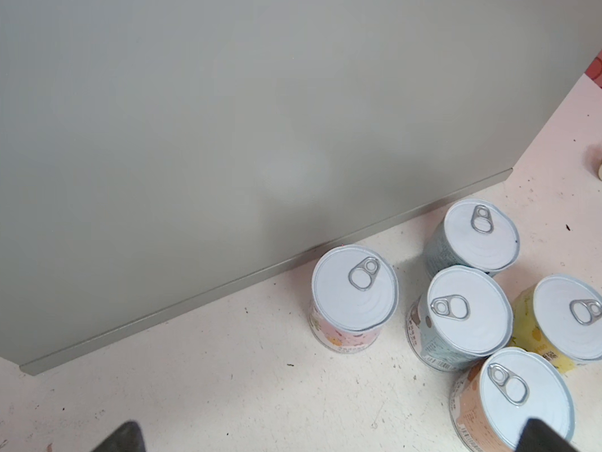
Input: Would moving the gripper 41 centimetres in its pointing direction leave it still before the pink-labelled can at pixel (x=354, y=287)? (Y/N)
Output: N.
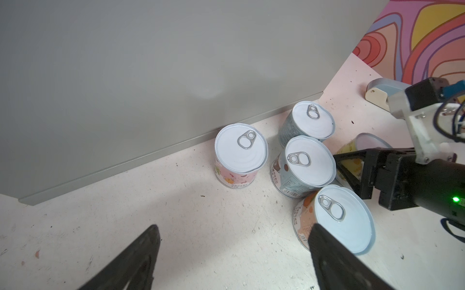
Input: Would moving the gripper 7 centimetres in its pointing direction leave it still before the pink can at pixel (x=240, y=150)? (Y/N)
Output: Y.
